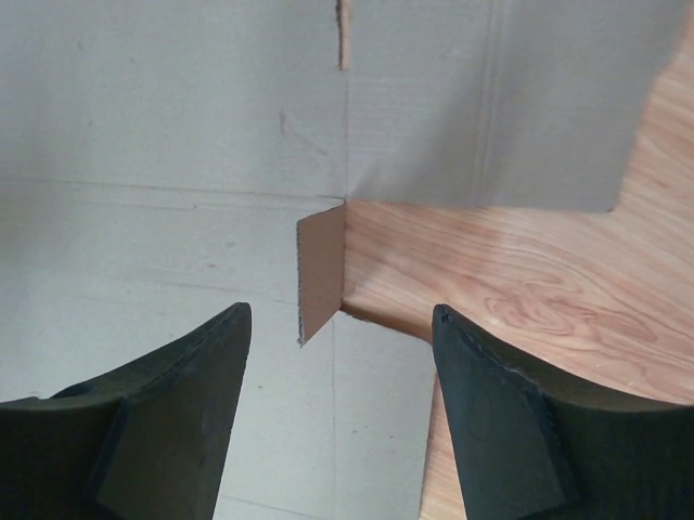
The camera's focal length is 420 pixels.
**Question:** From the camera's point of view, how much farther is the spot at x=61, y=319 than the spot at x=552, y=475?
**Answer:** 23.1 cm

**Question:** The spot at x=221, y=496 and the spot at x=517, y=415: which one is nearer to the camera?
**Answer:** the spot at x=517, y=415

**Question:** Give the range difference of the spot at x=365, y=495 relative to the spot at x=408, y=142.
**Answer:** 9.3 cm

**Question:** Give me the depth of the spot at x=231, y=488.
**Answer:** 32.2 cm

